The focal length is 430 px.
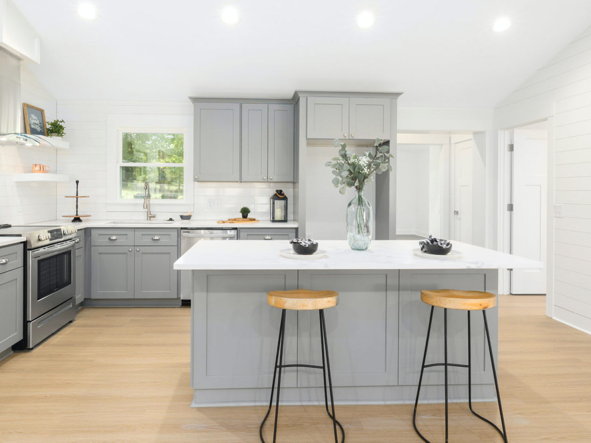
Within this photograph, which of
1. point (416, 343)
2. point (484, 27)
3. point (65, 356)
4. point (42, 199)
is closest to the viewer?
point (416, 343)

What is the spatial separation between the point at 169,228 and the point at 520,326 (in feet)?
12.3

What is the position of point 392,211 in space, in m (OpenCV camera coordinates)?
(1.13, -0.12, 5.04)

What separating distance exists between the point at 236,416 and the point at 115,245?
2906 mm

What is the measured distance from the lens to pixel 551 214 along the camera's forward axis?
4.54m

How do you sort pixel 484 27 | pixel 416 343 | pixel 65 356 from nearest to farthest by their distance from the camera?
pixel 416 343, pixel 65 356, pixel 484 27

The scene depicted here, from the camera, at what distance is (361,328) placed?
2632 mm

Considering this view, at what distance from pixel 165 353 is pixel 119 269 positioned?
5.45 ft

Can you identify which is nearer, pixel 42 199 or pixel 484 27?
pixel 484 27

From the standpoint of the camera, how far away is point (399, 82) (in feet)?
15.8

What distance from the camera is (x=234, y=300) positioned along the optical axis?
8.37 feet

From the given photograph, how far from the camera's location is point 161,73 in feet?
15.3

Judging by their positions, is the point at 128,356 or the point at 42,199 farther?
the point at 42,199

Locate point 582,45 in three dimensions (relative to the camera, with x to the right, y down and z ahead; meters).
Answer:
(2.71, -1.67, 4.08)

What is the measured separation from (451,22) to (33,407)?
4448 mm

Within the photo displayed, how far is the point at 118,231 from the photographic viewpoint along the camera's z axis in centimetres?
470

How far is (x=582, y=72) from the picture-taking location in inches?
161

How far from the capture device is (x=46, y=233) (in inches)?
146

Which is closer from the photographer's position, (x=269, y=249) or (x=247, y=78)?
(x=269, y=249)

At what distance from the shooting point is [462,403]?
274cm

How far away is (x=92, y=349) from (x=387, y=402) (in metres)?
2.40

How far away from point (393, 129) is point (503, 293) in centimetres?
264

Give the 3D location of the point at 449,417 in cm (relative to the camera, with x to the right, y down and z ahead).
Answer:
(89, 114, 256)
